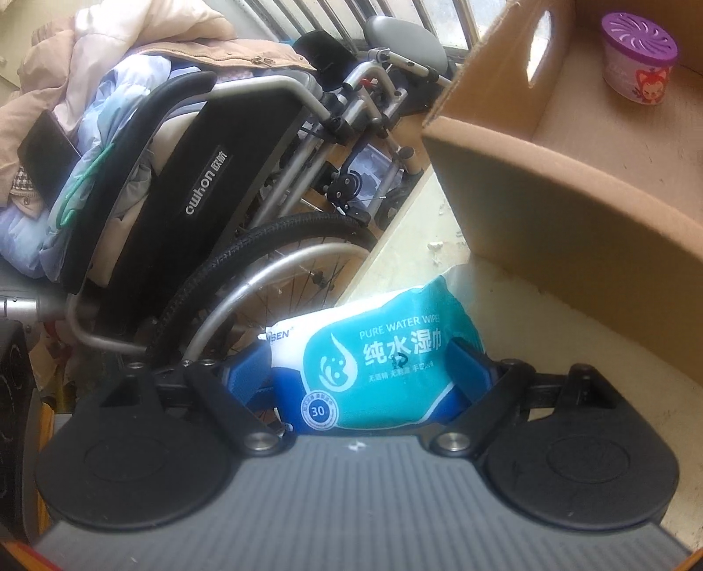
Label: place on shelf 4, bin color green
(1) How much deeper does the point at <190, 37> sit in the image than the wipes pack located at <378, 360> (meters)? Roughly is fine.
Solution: approximately 0.26 m
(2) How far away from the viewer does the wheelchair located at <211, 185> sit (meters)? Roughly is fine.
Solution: approximately 0.36 m
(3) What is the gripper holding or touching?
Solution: It has a blue and white pack of wet wipes between its fingers.
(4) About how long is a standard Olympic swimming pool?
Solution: 50 meters
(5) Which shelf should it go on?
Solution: Shelf 4
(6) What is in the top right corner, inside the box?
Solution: A small tub with a purple lid
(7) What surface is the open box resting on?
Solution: A pale, off-white tabletop
